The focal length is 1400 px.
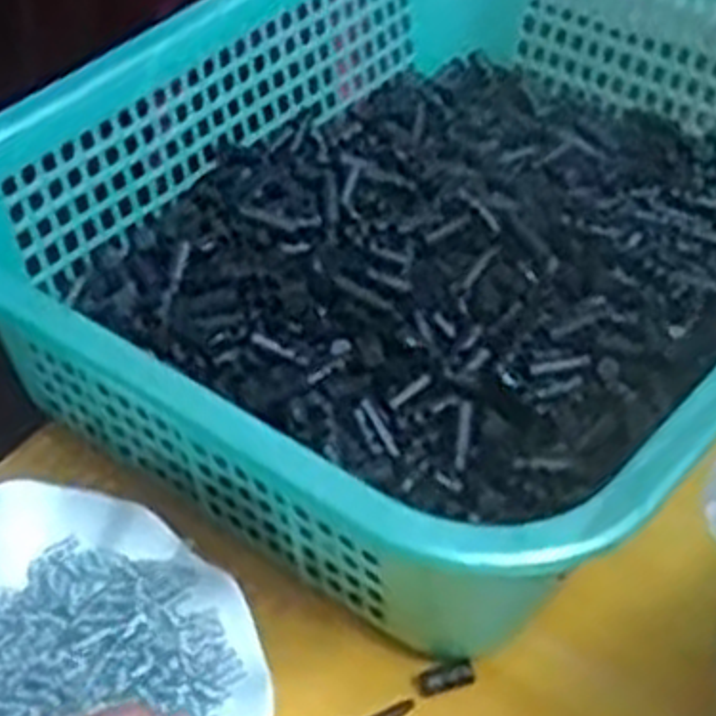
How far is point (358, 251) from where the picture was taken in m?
0.57

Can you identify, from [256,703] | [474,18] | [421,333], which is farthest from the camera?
[474,18]

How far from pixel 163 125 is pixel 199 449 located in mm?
188

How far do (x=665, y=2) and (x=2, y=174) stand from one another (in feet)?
1.10

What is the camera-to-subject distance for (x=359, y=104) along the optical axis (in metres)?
0.71

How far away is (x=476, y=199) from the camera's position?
61.7 centimetres

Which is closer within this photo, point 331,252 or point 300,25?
point 331,252

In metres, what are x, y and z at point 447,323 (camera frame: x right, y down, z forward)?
(0.034, -0.013, 0.546)

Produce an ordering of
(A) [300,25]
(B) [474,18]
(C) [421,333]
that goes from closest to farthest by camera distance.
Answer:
1. (C) [421,333]
2. (A) [300,25]
3. (B) [474,18]

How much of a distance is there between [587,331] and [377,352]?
3.18 inches

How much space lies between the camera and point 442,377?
0.53 meters

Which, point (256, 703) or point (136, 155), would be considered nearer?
point (256, 703)

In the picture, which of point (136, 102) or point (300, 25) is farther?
point (300, 25)

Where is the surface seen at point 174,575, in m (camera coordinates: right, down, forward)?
(-0.064, 0.076, 0.486)

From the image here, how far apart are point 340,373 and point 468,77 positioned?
268mm

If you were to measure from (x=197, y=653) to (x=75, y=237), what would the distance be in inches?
8.10

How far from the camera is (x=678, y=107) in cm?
70.7

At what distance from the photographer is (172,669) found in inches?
18.03

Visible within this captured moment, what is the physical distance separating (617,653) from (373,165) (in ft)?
0.81

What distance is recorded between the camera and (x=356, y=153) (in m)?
0.64

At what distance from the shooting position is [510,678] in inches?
19.15

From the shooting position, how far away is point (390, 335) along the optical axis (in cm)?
53.9

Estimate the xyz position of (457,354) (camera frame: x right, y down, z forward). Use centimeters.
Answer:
(3.7, -0.1, 53.3)
